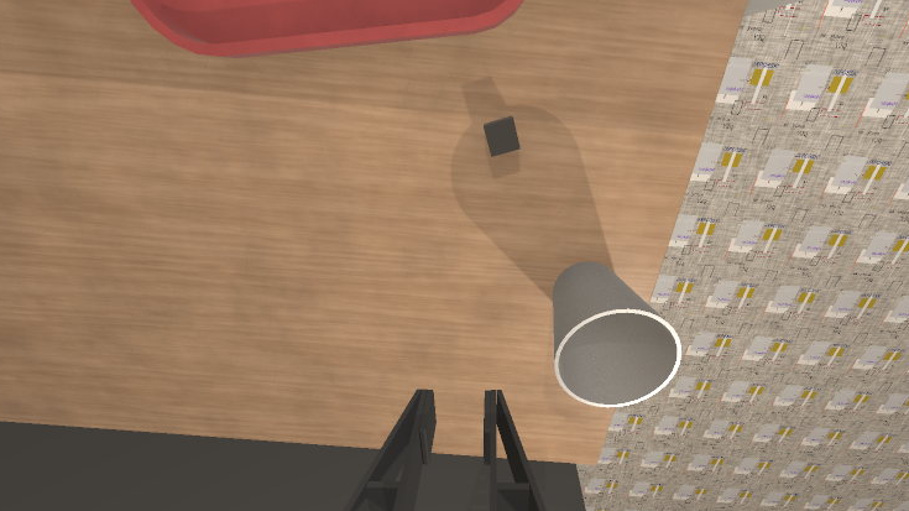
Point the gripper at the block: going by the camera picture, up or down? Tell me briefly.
Up from the camera's view.
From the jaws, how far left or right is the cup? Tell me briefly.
From here, 11.9 cm to the right.
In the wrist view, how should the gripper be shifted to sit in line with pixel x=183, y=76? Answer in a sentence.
You'd go 23.4 cm to the left and 9.7 cm up.
